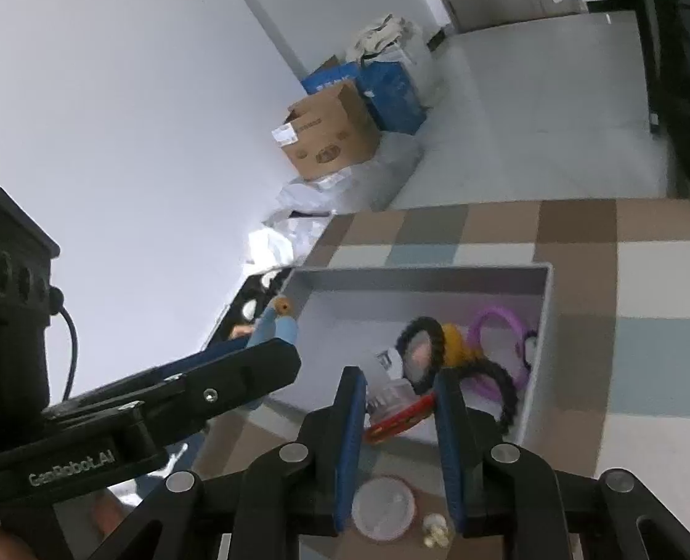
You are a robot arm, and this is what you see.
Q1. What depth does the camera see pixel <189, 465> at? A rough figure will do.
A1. Looks like 73 cm.

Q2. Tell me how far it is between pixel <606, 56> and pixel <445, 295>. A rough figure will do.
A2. approx 163 cm

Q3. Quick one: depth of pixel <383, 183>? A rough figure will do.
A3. It's about 112 cm away.

